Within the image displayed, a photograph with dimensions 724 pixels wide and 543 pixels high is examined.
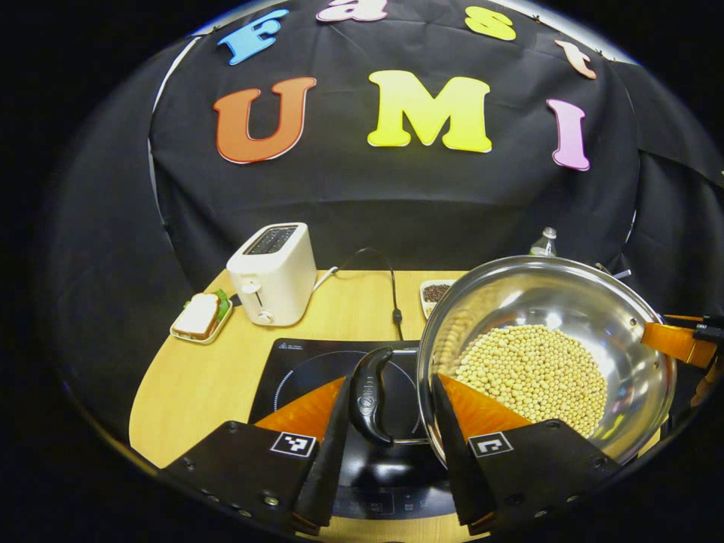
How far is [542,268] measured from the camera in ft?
0.641

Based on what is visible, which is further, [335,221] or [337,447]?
[335,221]

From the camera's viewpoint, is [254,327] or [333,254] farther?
[333,254]

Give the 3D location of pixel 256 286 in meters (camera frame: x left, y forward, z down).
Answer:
(0.187, 0.393, 0.030)

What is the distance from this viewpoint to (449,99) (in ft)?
1.496

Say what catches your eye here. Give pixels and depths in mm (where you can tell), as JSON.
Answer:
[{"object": "black glass induction cooktop", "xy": [311, 369]}, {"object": "light wooden tabletop", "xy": [190, 381]}, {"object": "sandwich", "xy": [201, 317], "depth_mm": 414}, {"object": "shiny round stainless-steel pot", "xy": [559, 317], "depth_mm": 203}, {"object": "dark cord", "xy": [394, 290]}]

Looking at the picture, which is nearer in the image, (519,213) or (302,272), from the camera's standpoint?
(302,272)

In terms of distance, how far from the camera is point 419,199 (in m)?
0.634

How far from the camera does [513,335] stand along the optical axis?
0.676ft

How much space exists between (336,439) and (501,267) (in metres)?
0.208

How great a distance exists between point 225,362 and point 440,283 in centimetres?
50.7

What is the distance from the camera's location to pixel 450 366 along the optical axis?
18.1 centimetres

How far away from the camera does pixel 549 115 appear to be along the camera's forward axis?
1.303 feet

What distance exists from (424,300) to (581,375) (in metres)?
0.369

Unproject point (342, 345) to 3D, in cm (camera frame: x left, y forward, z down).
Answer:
(3.4, 36.5, 13.3)

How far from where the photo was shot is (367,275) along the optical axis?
0.637 metres

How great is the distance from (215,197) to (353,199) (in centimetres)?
43.3

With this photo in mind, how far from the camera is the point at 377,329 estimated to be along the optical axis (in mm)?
444
